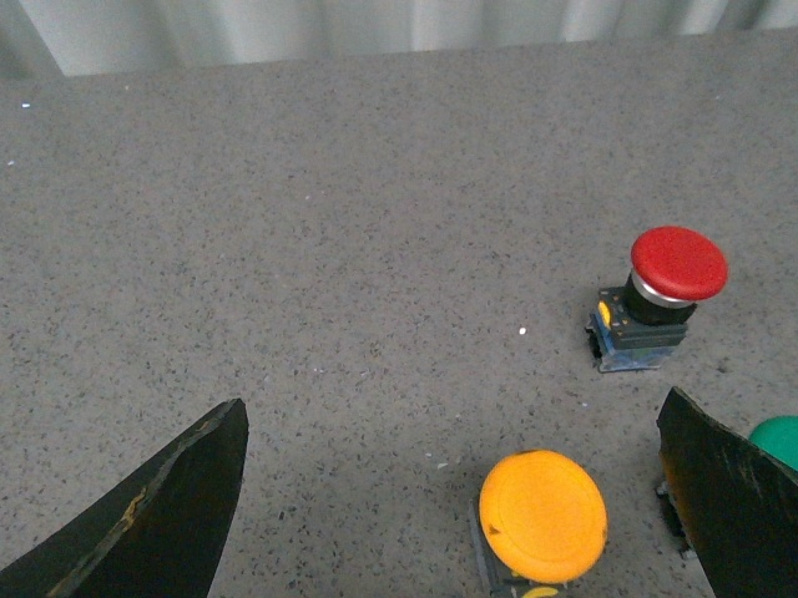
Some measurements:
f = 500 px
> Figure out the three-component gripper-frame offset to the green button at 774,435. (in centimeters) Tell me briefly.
Estimate: 11.4 centimetres to the right, 4.7 centimetres down and 4.1 centimetres forward.
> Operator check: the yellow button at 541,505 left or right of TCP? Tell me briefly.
That's right.
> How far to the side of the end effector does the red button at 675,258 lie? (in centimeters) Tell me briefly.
About 10.4 centimetres to the right.
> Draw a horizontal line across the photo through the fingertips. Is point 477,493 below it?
Yes.
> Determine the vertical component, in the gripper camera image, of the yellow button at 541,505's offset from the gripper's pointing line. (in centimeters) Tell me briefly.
Shift 5.6 centimetres down to line up.
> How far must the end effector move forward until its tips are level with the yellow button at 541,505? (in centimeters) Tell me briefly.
Close to 2.1 centimetres.
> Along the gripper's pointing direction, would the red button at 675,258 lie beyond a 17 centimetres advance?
No
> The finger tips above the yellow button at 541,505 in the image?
Yes.
